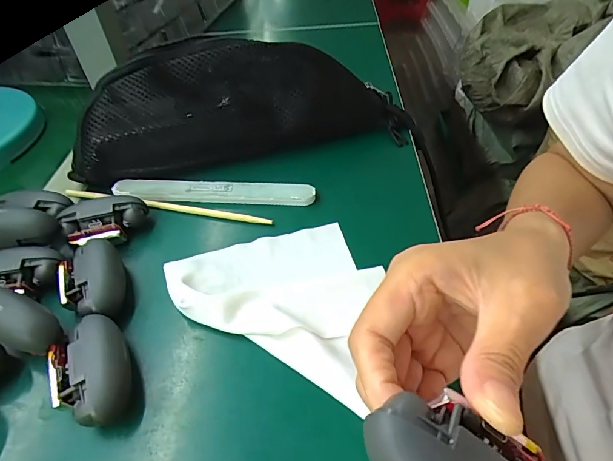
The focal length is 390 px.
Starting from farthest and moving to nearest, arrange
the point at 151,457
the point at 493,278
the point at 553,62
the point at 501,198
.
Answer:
1. the point at 501,198
2. the point at 553,62
3. the point at 151,457
4. the point at 493,278

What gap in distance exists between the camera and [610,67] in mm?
252

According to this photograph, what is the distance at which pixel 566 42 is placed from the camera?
1.00 metres

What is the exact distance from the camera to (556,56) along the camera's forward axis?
98.9cm

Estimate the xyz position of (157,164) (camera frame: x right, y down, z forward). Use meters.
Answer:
(-0.130, -0.058, 0.346)

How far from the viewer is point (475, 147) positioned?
1252 mm

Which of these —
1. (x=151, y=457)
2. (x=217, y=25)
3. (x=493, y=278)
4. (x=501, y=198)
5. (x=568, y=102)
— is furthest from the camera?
(x=501, y=198)

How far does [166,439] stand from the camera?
20.7cm

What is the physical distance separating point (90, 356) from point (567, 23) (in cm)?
137.8

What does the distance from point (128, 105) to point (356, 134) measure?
20.6 centimetres

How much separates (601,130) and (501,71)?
88.7 centimetres

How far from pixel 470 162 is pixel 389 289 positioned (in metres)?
1.23

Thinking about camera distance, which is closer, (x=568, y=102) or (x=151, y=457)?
(x=151, y=457)

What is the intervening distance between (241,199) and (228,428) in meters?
0.18

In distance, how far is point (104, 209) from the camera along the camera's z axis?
295 millimetres

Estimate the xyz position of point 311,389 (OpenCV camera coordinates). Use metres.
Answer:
(0.003, 0.088, 0.218)

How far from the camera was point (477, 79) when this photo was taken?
3.632 feet

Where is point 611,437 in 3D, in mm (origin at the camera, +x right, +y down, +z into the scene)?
(213, 144, 276)

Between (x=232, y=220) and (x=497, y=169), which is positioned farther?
(x=497, y=169)

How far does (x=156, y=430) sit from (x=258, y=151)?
9.33 inches

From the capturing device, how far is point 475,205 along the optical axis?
122.3 cm

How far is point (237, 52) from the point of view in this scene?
34.0 cm

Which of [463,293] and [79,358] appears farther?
[79,358]
